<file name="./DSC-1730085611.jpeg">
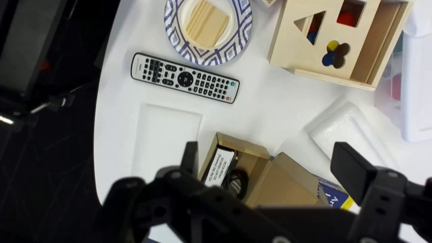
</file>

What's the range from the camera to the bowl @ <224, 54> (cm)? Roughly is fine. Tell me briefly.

Depth: 45 cm.

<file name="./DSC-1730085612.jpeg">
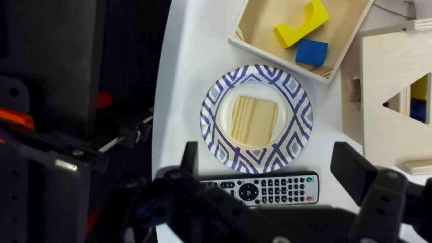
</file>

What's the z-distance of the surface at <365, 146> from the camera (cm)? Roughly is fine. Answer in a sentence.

The depth is 24 cm.

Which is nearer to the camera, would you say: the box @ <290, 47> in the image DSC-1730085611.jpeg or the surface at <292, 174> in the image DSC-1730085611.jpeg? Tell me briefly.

the box @ <290, 47> in the image DSC-1730085611.jpeg

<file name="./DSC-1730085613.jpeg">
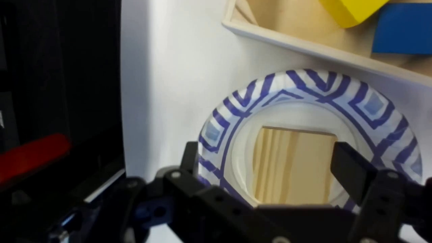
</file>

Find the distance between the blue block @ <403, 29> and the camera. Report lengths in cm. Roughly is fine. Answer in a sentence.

It's roughly 15 cm from the lens.

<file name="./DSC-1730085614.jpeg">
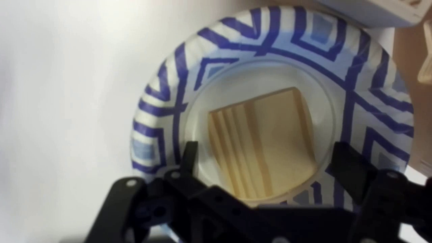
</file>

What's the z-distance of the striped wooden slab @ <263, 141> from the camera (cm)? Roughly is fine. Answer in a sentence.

That's 15 cm.

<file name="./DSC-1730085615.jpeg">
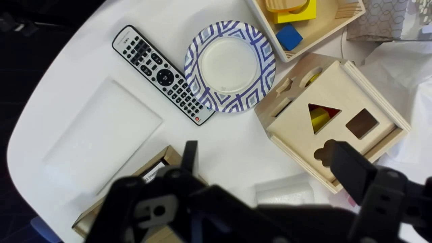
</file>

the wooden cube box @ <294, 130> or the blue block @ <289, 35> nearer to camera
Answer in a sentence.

The wooden cube box sits closer.

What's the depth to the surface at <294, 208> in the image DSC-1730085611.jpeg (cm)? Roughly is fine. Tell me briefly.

Close to 10 cm.

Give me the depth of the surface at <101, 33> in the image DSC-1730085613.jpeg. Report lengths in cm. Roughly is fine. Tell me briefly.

Somewhere near 89 cm.

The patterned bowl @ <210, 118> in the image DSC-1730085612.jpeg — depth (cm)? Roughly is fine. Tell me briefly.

Approximately 35 cm.

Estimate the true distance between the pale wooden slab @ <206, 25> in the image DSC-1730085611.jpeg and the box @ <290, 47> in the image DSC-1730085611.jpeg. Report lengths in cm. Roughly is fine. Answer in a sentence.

I get 17 cm.

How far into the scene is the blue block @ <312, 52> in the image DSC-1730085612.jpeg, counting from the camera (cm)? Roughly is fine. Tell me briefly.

Roughly 32 cm from the viewpoint.

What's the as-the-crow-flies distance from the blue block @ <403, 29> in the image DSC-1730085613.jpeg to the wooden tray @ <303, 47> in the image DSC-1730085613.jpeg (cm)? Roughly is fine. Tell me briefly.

7 cm or so.

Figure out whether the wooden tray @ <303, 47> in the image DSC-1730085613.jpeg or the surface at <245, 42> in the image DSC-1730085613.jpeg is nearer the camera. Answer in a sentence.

The wooden tray @ <303, 47> in the image DSC-1730085613.jpeg is nearer the lens.

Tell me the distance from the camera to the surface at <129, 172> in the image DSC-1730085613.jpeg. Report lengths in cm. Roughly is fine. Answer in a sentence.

I'd estimate 22 cm.

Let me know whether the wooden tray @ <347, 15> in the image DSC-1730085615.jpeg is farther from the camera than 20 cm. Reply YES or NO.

YES

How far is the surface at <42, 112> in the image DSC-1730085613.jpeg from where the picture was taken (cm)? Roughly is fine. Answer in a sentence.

It's about 101 cm away.

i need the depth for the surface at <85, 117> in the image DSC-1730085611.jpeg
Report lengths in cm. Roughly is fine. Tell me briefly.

125 cm from the camera.

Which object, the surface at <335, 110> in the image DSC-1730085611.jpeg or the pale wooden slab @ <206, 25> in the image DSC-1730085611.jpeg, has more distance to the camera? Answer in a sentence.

The surface at <335, 110> in the image DSC-1730085611.jpeg is further.

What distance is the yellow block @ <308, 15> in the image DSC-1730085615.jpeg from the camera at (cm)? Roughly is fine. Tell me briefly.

Maybe 39 cm.

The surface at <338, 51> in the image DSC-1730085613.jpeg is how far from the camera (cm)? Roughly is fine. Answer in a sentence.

The camera is 12 cm from the surface at <338, 51> in the image DSC-1730085613.jpeg.

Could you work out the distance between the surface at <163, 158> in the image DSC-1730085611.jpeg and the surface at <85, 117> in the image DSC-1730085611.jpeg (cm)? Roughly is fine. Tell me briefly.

89 cm

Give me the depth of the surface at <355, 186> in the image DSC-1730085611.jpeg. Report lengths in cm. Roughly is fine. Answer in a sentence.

It's roughly 13 cm from the lens.

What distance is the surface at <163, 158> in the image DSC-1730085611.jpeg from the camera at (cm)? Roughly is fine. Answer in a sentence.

I'd say 55 cm.

